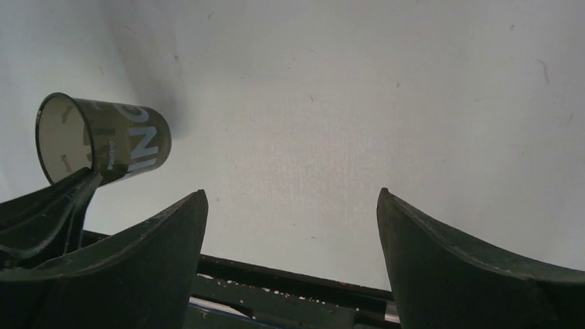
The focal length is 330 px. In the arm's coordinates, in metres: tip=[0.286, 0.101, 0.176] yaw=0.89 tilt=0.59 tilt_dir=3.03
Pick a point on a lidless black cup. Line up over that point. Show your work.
Lidless black cup: at (108, 137)
Where the gripper would land: (356, 110)
Error right in the image ≈ -0.184 m
Error up in the image ≈ -0.015 m
Image right, in the arm's axes = (cos(yaw), sin(yaw)) = (cos(0.89), sin(0.89)) = (0.629, 0.777)
Image up, in the arm's axes = (-sin(yaw), cos(yaw)) = (-0.777, 0.629)
Move = error right × image right + error up × image up = -0.184 × (0.629, 0.777) + (-0.015) × (-0.777, 0.629) = (-0.104, -0.152) m
Goal = tip + move = (0.286, 0.101) + (-0.104, -0.152) = (0.182, -0.051) m
Distance to move = √((-0.104)² + (-0.152)²) = 0.184 m
Lined up to begin with (within 0.02 m)? 0.184 ≥ 0.02, so no
